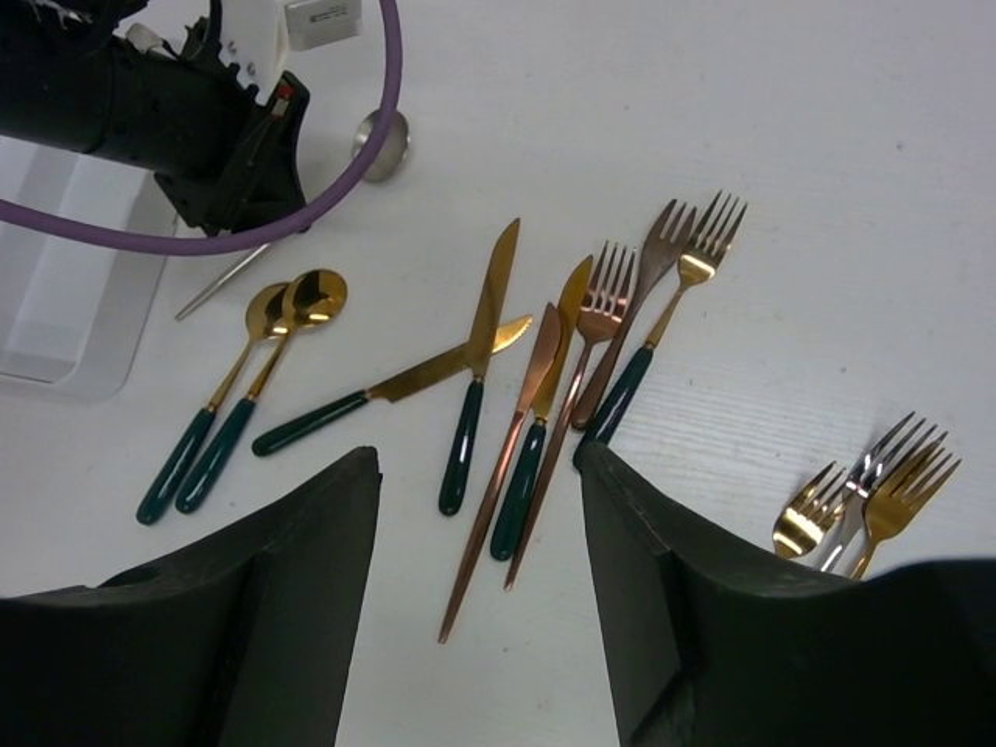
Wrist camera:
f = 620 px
Input: Reading the photo as a north-up map, which of the gold-bladed knife @ x=500, y=271 or the green handle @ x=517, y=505 would you reach first when walking in from its southern edge?
Output: The green handle
Input: Trimming the image from the bottom edge upward, which of the green-handled gold knife @ x=447, y=364 or the green handle stays visible longer?
Output: The green-handled gold knife
